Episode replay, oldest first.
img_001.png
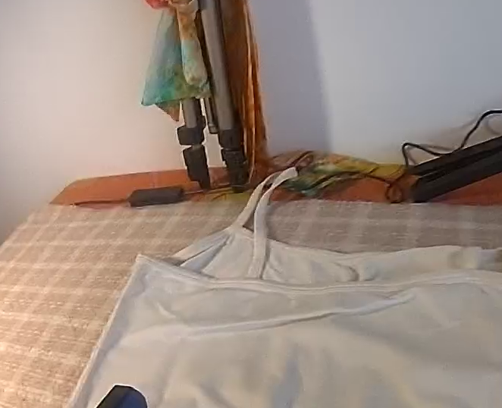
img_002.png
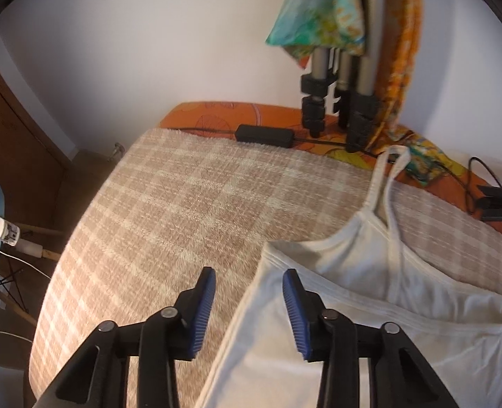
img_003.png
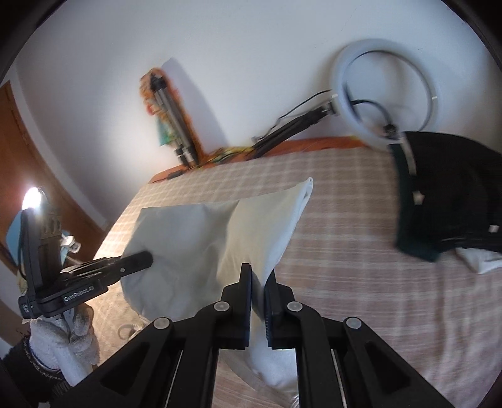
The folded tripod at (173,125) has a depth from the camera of forty-six centimetres.
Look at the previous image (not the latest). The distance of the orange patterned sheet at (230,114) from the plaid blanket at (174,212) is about sixteen centimetres.
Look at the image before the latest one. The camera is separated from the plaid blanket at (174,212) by twenty-one centimetres.
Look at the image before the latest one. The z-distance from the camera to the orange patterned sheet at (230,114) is twenty-eight centimetres.
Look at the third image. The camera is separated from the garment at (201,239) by eighteen centimetres.
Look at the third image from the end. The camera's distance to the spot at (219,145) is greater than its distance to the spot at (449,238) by twelve centimetres.
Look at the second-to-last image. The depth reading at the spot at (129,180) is twenty-six centimetres.
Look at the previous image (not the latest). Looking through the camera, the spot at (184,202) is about twenty-two centimetres away.
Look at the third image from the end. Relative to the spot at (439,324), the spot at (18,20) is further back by twenty-six centimetres.
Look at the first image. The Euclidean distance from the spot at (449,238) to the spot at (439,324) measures eleven centimetres.
